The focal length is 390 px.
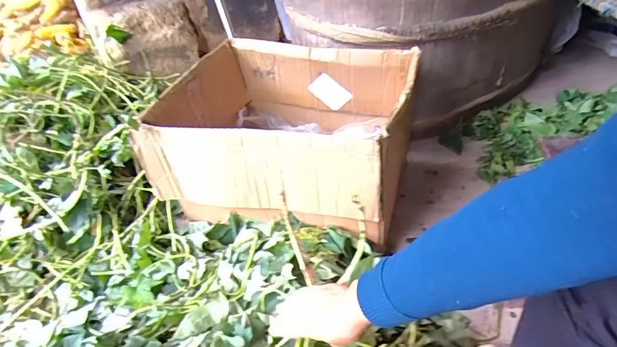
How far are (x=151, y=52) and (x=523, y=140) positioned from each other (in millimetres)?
1259

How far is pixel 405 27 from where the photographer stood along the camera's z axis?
3.385ft

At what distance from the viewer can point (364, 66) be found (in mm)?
1039

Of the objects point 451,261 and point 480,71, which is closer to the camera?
point 451,261

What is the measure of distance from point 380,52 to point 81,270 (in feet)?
3.00

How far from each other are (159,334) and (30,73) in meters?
0.96

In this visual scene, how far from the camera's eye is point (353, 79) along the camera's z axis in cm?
108.4

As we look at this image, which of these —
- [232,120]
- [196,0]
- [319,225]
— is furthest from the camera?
[196,0]

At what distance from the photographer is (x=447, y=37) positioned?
1061 millimetres

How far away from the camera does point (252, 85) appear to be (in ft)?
3.90

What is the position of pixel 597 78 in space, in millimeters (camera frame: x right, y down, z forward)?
(1233, -405, 1681)

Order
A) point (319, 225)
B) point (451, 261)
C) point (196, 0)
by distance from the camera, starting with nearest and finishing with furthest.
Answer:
point (451, 261)
point (319, 225)
point (196, 0)

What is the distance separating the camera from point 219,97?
118.0 cm

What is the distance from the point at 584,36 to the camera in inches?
69.65

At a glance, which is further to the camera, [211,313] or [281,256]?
[281,256]

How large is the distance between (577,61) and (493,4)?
2.935 feet

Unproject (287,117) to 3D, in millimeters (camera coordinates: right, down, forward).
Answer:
(-66, -177, 1250)

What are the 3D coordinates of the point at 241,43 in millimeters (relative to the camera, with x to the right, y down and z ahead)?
(-184, -357, 1078)

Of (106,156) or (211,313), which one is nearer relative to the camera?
(211,313)

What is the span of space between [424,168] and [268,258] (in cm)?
65.2

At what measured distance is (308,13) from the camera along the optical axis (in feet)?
3.66

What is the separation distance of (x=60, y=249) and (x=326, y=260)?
65.3cm

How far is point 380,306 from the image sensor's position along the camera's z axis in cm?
42.5
